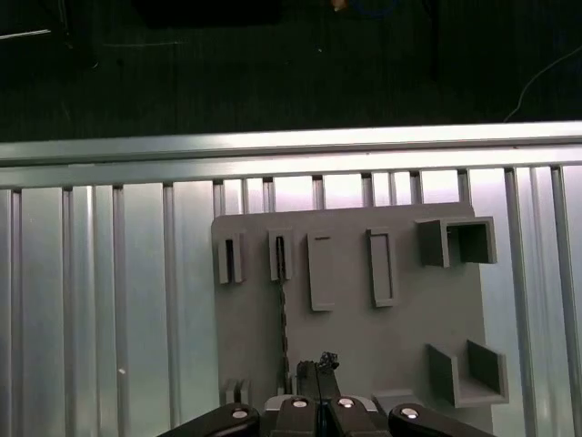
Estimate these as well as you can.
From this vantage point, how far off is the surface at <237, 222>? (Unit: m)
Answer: The surface at <237, 222> sits about 0.278 m away.
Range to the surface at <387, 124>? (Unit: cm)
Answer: 111.3 cm, roughly.
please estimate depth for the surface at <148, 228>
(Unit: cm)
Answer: I'd estimate 28.1 cm.
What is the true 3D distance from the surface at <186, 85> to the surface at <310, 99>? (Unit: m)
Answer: About 0.381 m, straight-line.
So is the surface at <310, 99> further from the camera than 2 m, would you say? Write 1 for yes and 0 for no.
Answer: 0
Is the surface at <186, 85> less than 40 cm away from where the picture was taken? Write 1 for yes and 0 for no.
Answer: 0
